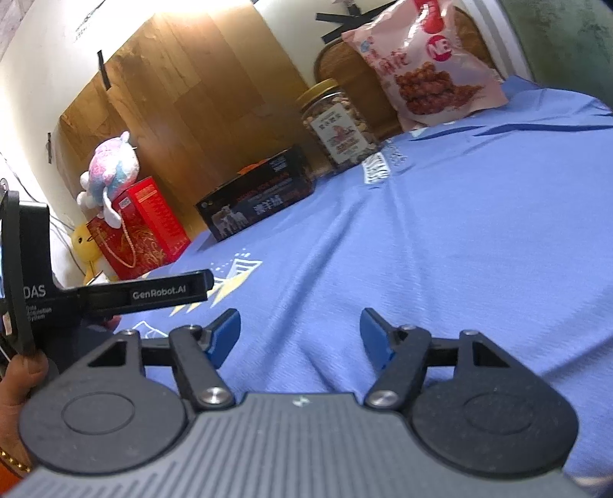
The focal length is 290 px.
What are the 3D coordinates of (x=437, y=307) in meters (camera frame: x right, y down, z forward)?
(0.075, 0.033, 0.140)

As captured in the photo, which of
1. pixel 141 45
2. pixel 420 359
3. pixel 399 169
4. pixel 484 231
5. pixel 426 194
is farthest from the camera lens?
pixel 141 45

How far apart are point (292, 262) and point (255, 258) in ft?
0.256

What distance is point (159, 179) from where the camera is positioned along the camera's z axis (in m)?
0.641

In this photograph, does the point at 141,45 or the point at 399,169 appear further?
the point at 141,45

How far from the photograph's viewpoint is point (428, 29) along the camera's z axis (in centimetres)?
30.0

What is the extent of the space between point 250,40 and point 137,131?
35.3cm

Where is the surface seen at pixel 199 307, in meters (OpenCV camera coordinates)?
(-0.116, 0.069, 0.310)

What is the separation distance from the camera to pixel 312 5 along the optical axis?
42.4cm

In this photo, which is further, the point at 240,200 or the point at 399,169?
the point at 240,200

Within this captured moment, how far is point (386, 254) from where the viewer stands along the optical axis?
0.672ft

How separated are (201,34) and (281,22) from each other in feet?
0.561

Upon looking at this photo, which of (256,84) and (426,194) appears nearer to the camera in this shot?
(426,194)

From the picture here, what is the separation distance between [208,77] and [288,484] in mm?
643

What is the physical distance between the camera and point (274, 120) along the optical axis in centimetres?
54.7

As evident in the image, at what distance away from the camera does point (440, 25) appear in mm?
285

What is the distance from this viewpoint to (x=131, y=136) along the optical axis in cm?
59.1

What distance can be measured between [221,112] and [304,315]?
0.510 meters

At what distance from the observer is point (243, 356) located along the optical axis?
7.61 inches

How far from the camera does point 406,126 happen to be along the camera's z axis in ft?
1.578

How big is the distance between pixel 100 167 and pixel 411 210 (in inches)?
24.00

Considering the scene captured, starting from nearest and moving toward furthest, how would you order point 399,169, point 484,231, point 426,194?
point 484,231
point 426,194
point 399,169

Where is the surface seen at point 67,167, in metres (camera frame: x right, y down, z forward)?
(-0.717, -0.245, 0.640)
